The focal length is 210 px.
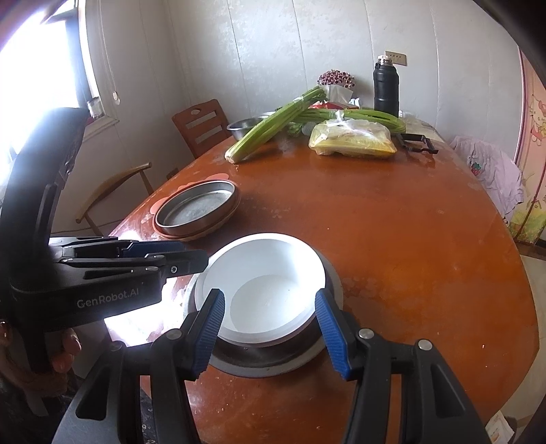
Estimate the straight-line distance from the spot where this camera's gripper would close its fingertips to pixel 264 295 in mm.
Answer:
70

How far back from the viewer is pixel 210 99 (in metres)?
1.19

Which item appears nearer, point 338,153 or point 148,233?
point 148,233

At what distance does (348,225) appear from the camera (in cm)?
28.7

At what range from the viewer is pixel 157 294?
0.10 meters

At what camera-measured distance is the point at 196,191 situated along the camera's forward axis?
0.37 m

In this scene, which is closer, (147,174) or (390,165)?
(390,165)

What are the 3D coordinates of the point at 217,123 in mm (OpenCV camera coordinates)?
(-350, -770, 1218)

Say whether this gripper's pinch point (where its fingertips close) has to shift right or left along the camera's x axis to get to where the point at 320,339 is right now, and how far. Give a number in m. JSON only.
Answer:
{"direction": "right", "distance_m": 0.037}

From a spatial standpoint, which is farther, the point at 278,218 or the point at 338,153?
the point at 338,153

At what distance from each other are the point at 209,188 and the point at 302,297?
10.74 inches

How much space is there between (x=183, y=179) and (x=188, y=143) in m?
0.71

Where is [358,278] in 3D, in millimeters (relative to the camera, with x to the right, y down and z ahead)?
(100, 45, 222)

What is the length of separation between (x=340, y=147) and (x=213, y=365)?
0.47 m

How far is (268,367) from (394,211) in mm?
291

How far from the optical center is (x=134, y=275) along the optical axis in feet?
0.28

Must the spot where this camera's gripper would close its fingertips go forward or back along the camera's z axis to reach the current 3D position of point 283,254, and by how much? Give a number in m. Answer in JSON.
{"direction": "forward", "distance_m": 0.069}

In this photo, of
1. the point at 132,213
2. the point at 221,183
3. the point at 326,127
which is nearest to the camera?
the point at 221,183

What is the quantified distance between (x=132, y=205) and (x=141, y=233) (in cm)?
84.8

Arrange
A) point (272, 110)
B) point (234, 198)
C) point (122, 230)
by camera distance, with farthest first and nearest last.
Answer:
point (272, 110) > point (122, 230) > point (234, 198)

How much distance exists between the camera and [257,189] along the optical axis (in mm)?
397

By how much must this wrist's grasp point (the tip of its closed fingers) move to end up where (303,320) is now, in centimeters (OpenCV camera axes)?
(2.1, 1.9, 0.4)

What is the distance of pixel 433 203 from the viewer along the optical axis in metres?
0.29

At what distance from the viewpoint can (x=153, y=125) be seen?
102.6 centimetres

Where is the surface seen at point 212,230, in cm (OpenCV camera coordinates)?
(-8.2, -1.2, 28.8)

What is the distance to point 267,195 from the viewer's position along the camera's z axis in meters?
0.37

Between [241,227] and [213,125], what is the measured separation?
3.855 ft
